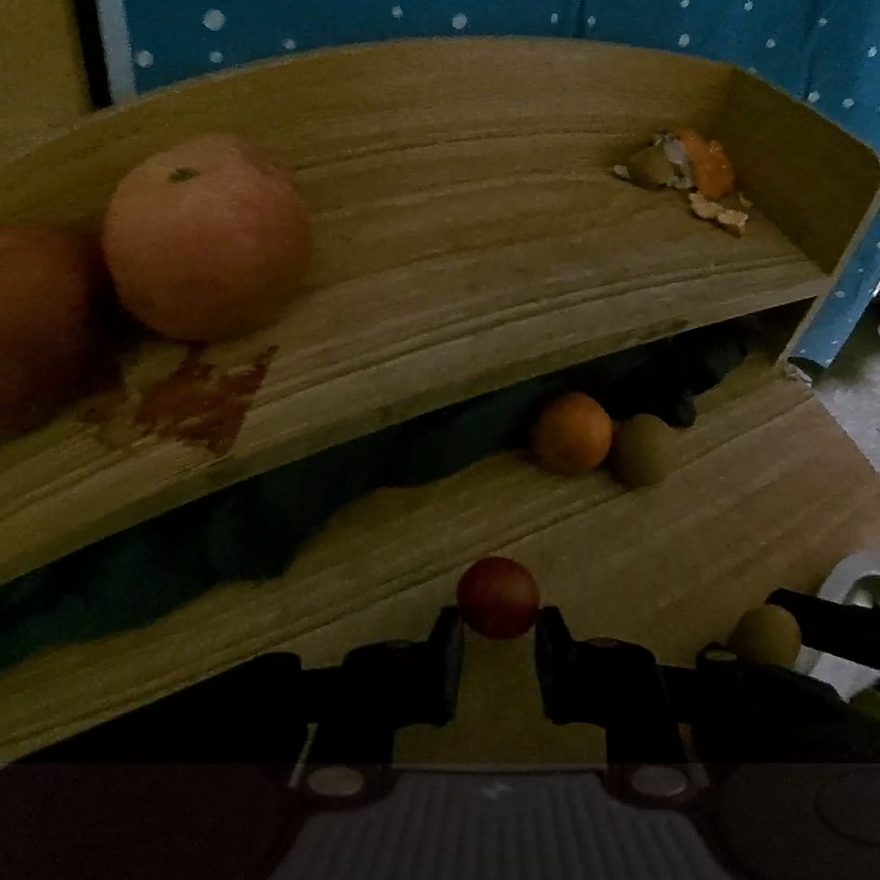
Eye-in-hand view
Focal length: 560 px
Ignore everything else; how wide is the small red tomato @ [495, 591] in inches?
1.0 inches.
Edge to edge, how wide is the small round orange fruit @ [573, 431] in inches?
1.3 inches.
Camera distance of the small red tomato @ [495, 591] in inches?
6.3 inches.
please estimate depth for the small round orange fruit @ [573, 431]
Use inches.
8.2 inches.
